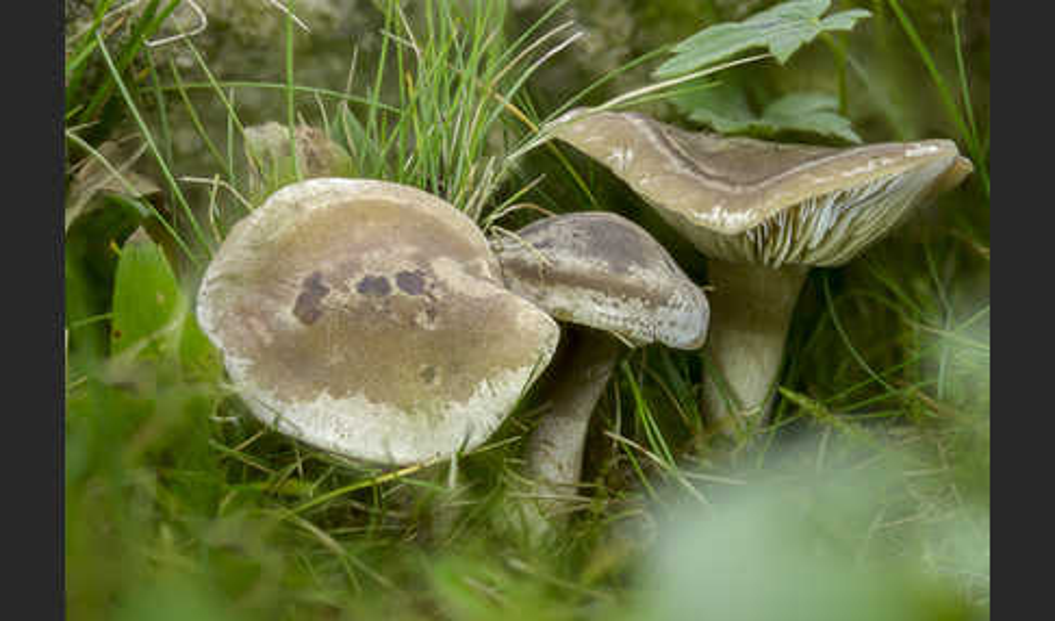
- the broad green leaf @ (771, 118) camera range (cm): 27.9
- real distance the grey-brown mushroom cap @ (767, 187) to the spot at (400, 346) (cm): 7.5
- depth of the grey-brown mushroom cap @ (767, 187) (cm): 23.7
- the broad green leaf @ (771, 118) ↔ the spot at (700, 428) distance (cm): 7.0
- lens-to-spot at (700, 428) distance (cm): 27.3
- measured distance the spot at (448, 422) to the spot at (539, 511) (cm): 4.1
